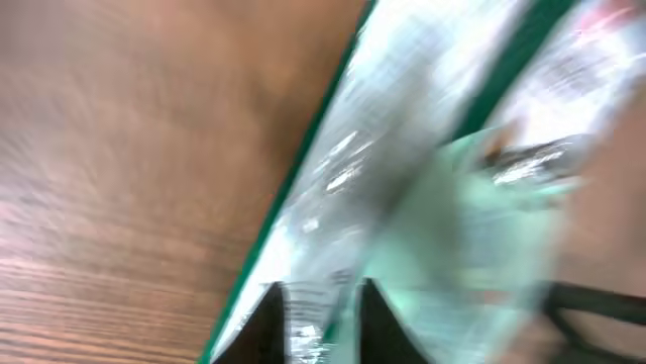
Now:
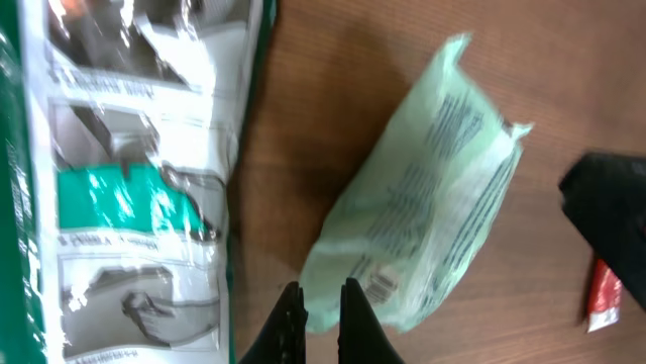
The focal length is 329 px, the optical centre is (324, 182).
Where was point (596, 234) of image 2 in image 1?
moved
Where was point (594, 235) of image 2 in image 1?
moved
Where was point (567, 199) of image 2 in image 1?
moved
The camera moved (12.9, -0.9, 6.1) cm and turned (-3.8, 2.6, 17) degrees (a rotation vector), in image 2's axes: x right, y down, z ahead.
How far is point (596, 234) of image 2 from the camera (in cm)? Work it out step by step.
In image 1: it moved, so can't triangulate
Depth by eye ≈ 8.6 cm
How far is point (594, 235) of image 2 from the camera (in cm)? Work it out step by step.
In image 1: it moved, so can't triangulate
Depth by eye ≈ 8.7 cm
